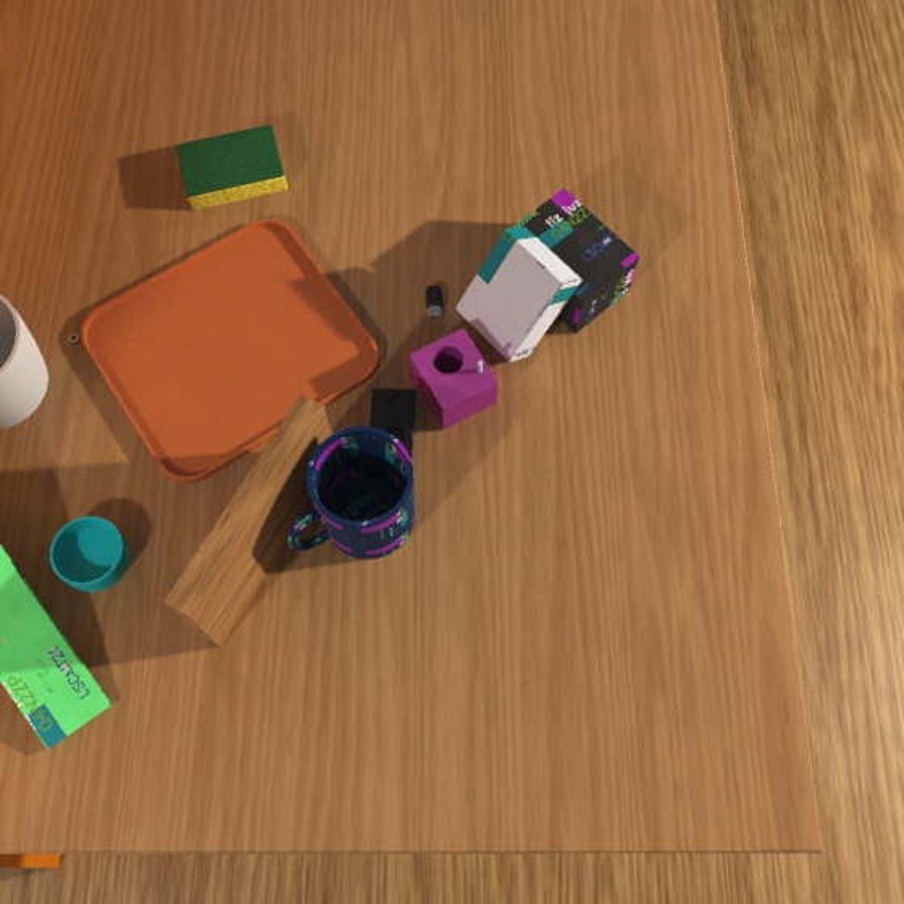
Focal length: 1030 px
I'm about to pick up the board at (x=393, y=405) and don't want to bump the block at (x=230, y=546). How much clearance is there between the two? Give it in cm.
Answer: 2.9
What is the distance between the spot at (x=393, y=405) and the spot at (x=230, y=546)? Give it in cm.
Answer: 24.7
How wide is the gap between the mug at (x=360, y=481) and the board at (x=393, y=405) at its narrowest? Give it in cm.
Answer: 1.7
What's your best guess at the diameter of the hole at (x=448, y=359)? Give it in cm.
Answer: 3.0
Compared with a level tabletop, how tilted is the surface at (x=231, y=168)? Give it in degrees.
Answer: 0
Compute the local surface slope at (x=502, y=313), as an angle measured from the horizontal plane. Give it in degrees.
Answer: 51
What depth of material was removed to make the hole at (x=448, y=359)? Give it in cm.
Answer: 4.6
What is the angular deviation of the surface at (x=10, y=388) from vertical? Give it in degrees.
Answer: 3
